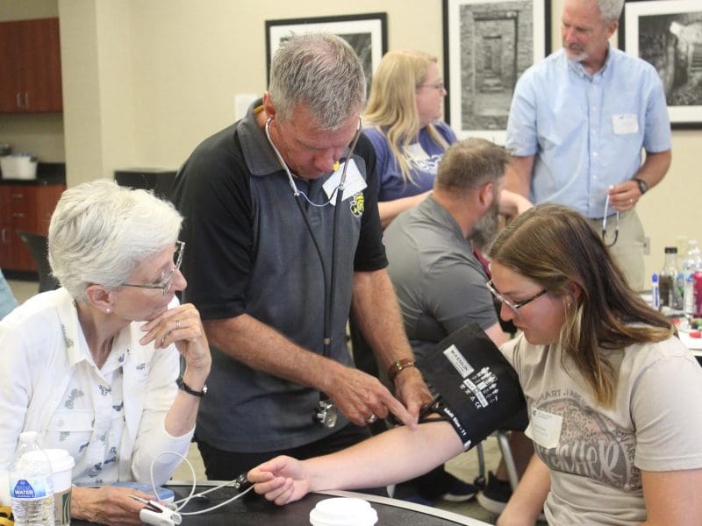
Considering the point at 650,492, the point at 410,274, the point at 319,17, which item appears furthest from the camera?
the point at 319,17

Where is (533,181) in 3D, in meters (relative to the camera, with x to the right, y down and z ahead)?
(0.83, -0.37, 3.98)

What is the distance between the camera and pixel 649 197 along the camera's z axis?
5504 millimetres

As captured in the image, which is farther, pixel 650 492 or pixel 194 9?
pixel 194 9

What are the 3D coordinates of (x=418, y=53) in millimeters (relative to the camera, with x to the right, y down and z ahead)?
(278, -871, 3637)

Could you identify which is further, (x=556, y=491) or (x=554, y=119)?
(x=554, y=119)

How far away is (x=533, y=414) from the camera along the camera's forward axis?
70.2 inches

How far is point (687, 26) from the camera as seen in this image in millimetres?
5289

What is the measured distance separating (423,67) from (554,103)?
0.67m

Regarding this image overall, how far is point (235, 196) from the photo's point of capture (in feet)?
6.28

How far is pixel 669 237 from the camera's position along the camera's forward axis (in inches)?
217

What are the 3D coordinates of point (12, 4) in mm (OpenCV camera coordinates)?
(-3033, -2317, 7863)

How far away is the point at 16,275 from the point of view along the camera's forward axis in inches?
317

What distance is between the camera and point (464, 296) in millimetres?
2621

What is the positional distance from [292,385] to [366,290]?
1.21ft

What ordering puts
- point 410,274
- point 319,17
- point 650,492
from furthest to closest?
point 319,17
point 410,274
point 650,492

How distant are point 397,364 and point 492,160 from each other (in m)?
0.87

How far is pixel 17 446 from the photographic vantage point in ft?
5.34

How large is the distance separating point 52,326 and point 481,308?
4.43 ft

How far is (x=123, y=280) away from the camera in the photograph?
168 cm

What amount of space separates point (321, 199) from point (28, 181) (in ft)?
21.5

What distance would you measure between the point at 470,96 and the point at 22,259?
14.6 ft
